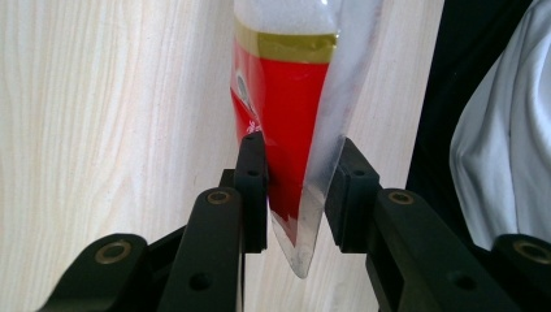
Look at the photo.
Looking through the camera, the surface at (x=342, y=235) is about 8.6 cm away.
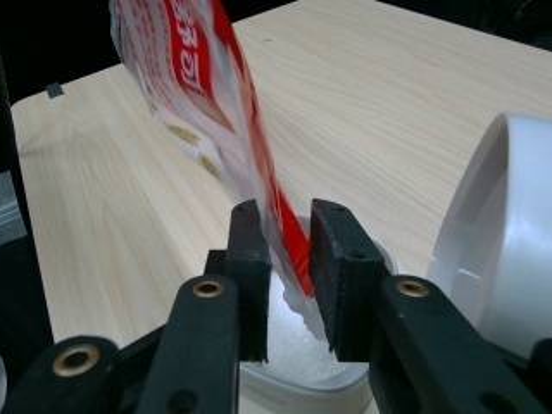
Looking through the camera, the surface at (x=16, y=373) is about 32.4 cm away.
